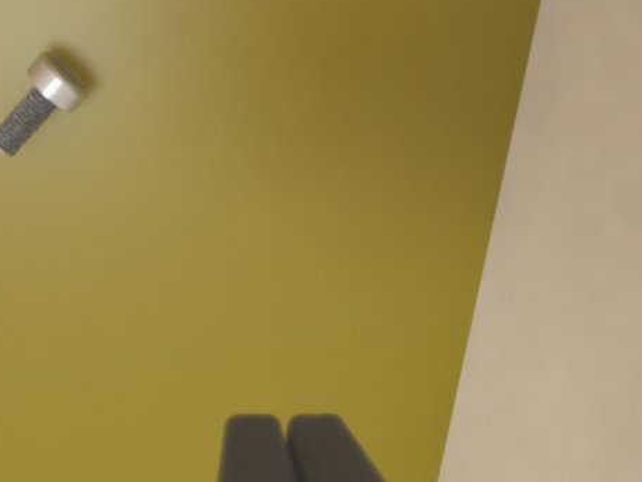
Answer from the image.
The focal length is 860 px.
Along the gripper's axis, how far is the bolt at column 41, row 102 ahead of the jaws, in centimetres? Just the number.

12.2

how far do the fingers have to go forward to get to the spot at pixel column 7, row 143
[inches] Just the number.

4.8

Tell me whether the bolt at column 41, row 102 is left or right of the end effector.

left

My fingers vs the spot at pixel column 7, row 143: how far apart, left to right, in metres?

left 0.059

